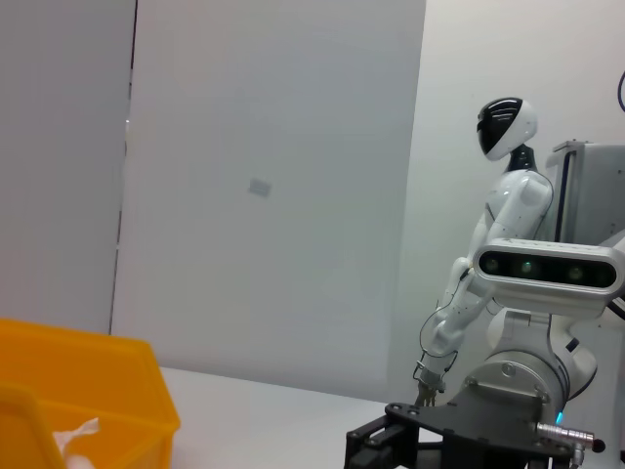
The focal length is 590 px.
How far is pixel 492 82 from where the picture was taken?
8.068 ft

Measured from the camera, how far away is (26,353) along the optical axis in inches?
19.56

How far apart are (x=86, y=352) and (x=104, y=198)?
404 millimetres

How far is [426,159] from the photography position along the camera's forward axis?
2529 mm

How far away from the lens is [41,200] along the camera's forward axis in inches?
27.65

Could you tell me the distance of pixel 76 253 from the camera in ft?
2.585

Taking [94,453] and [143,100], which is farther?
[143,100]

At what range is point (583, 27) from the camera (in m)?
2.402

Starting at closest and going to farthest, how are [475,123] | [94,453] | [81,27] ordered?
[94,453] < [81,27] < [475,123]

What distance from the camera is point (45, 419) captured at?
0.352 meters

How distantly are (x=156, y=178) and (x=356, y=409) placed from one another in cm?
43.0

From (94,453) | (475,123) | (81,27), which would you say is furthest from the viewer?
(475,123)

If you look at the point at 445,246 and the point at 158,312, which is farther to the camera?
the point at 445,246

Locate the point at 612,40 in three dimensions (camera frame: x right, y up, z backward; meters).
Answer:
(1.223, 0.785, -2.393)

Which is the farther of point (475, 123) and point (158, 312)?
point (475, 123)

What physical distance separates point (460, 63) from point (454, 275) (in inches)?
36.58

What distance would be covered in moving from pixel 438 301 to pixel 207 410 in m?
1.968

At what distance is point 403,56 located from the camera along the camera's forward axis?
31.77 inches

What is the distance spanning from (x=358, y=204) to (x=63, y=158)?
0.386m

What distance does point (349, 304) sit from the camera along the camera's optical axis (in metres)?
0.828

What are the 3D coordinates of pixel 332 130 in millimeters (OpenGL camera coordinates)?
(37, 149, -827)

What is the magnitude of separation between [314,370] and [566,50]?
2.110 metres

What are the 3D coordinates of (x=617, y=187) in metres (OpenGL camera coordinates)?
(0.964, 0.155, -1.860)
